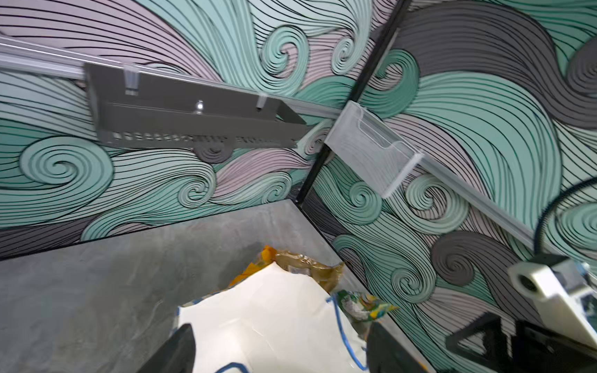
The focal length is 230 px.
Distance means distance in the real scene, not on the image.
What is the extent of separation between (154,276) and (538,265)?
66.3cm

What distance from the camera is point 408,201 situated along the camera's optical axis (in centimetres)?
76.4

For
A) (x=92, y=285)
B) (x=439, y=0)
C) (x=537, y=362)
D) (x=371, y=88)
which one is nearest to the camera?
(x=537, y=362)

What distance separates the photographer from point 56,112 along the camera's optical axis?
0.38 metres

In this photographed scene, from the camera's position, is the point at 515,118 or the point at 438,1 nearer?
the point at 515,118

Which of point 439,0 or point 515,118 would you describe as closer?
point 515,118

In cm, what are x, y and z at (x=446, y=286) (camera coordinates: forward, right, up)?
(71.0, 43.0, -27.7)

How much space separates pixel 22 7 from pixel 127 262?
0.46 m

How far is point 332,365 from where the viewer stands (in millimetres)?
362

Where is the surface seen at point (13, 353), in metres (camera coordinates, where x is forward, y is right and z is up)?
(0.333, -0.471, -0.257)

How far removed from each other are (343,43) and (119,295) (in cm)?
81.7

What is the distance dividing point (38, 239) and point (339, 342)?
65.0cm

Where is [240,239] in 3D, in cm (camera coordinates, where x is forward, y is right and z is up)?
(72.3, -18.8, -15.9)

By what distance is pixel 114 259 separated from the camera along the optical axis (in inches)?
20.17

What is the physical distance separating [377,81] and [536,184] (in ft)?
1.58

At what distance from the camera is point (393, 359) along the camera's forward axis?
2.85 inches

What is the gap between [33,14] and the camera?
11.80 inches

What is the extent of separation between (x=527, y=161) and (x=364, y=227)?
452mm

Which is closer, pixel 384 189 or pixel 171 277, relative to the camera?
pixel 171 277

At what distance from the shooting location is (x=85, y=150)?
43.6 cm

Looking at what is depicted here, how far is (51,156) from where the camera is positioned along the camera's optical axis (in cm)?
40.5

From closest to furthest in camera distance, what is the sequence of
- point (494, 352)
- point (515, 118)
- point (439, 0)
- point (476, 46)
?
1. point (494, 352)
2. point (515, 118)
3. point (476, 46)
4. point (439, 0)

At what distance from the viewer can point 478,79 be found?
2.074 feet
